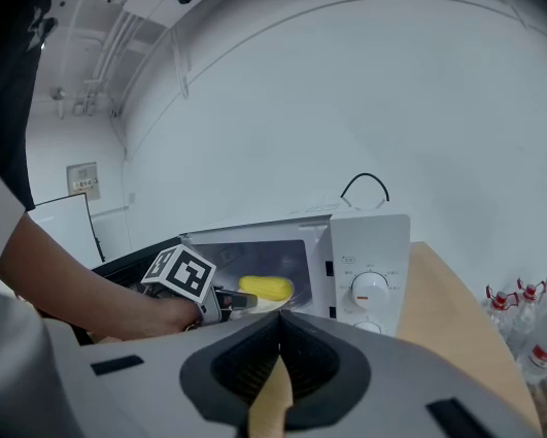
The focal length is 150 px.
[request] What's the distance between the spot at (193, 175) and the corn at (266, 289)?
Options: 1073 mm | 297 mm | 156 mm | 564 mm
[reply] 1073 mm
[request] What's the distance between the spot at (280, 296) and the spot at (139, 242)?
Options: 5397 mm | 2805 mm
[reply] 2805 mm
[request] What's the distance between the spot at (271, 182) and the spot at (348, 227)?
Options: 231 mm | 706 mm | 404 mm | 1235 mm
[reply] 706 mm
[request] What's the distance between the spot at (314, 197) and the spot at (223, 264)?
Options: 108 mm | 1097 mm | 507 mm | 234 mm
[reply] 507 mm
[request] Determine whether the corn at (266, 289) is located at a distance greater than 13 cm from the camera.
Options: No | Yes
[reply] Yes
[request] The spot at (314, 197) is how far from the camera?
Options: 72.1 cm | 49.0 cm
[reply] 72.1 cm
